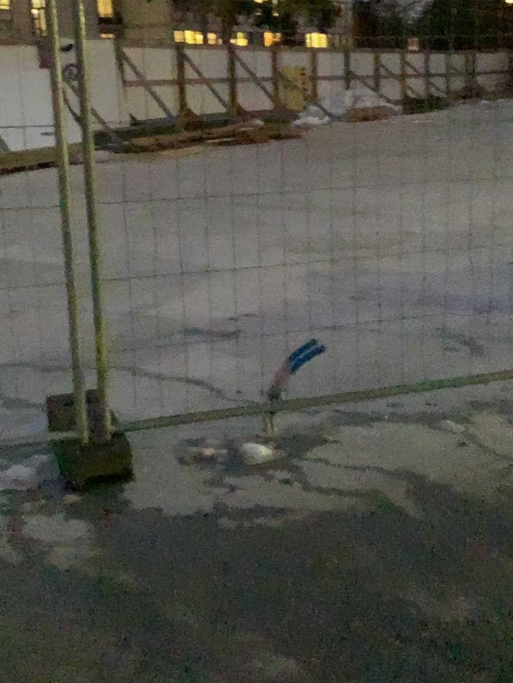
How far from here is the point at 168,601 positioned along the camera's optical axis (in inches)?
107

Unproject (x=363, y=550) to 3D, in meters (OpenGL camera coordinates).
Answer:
(0.34, -0.66, -2.95)

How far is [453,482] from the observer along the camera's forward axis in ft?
11.1

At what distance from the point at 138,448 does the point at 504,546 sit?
1.49m

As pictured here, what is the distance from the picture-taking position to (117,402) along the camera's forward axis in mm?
4083

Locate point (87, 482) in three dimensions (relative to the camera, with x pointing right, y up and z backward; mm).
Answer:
(-627, -524, -3401)

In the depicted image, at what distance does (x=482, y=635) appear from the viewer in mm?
2526

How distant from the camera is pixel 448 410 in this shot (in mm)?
4052

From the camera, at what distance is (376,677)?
2.38 metres

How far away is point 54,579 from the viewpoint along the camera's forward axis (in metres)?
2.82

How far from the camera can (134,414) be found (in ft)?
13.2

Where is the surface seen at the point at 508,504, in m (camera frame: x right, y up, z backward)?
(0.88, -0.56, -3.22)

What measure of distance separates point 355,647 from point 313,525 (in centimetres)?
65

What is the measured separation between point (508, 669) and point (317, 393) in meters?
2.00

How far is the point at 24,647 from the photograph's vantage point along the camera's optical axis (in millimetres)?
2511
